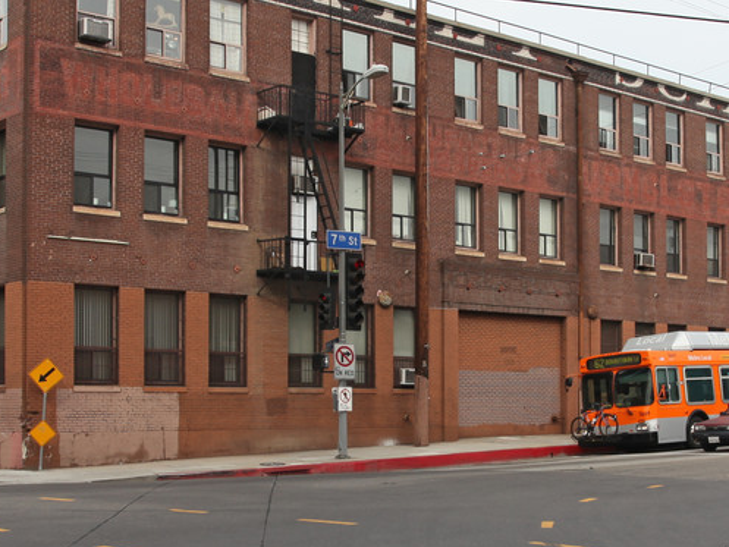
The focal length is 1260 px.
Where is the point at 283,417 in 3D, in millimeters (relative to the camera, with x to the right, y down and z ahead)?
(-2090, 3690, 32447)

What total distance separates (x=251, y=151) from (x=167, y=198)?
2820mm

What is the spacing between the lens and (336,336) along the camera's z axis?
3373 cm

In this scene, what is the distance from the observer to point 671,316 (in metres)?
45.7

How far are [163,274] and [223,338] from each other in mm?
2519

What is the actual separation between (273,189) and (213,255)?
272 cm

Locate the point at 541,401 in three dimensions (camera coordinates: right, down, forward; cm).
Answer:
(553, 400, 4054)

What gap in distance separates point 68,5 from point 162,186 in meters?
4.88

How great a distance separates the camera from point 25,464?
2764 cm

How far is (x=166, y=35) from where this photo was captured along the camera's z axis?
101ft

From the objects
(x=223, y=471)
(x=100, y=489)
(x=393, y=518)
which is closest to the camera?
(x=393, y=518)

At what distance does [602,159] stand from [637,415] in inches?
488

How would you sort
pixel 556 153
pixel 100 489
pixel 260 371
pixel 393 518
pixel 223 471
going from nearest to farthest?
pixel 393 518 → pixel 100 489 → pixel 223 471 → pixel 260 371 → pixel 556 153

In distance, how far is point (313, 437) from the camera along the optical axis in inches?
1302

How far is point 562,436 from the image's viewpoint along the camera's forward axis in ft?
131

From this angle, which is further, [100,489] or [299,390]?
[299,390]

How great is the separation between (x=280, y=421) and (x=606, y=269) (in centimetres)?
1520

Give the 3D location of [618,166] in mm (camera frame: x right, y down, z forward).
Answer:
(8540, -3648, 43782)

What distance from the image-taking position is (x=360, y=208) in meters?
35.0

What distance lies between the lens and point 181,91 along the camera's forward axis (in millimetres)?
30661

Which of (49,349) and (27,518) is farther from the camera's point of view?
(49,349)

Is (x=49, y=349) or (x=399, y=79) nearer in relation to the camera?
(x=49, y=349)

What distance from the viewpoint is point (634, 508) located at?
17470 millimetres
